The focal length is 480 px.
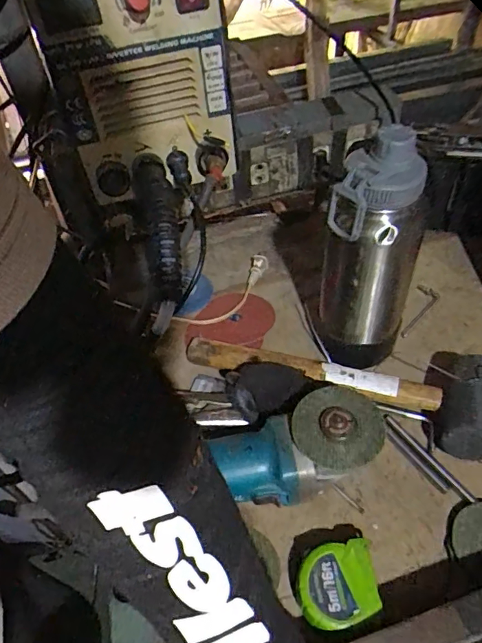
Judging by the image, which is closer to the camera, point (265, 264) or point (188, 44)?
point (188, 44)

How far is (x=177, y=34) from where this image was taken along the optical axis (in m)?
0.395

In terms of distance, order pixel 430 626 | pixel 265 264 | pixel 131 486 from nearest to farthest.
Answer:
1. pixel 131 486
2. pixel 430 626
3. pixel 265 264

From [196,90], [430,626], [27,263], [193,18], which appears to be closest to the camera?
[27,263]

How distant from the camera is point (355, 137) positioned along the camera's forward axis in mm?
609

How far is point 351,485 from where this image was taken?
0.469 m

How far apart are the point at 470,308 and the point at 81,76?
0.510 m

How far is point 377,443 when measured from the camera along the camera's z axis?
40.2 centimetres

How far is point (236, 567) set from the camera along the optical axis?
258mm

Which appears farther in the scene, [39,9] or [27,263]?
[39,9]

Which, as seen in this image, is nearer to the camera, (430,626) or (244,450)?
(430,626)

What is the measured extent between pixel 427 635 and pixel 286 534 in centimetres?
13.9

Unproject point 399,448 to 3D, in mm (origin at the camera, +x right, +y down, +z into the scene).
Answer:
(162, 129, 488)

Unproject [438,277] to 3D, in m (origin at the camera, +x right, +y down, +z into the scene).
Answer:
(0.268, -0.060, 0.653)

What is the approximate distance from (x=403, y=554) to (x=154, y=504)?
297mm

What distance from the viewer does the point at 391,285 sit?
1.503 feet

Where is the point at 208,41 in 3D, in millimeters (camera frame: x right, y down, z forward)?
(-28, -240, 412)

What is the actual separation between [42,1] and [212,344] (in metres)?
0.353

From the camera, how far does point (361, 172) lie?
1.332 ft

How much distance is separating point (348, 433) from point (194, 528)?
20.6 centimetres

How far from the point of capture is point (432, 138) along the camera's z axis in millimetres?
646

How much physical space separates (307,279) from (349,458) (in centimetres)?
32.6

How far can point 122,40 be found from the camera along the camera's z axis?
38.3 cm
